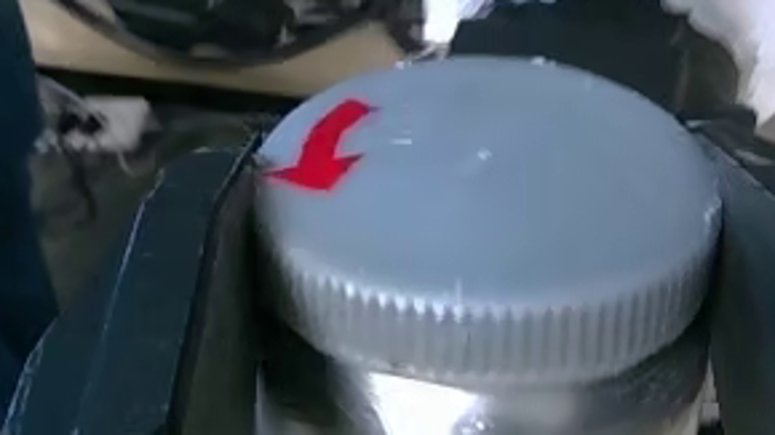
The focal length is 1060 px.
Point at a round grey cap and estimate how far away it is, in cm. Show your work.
Position in the image: (479, 222)
Opposite edges: (257, 221), (717, 221)
Size in pixels = 717 - 257 = 460 px
True size ~ 4.7 cm
Distance = focal length * true size / size in pixels = 1060 * 4.7 / 460 = 10.8 cm
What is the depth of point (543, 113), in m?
0.121
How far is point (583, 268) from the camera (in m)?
0.099
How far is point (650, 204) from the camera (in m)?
0.107
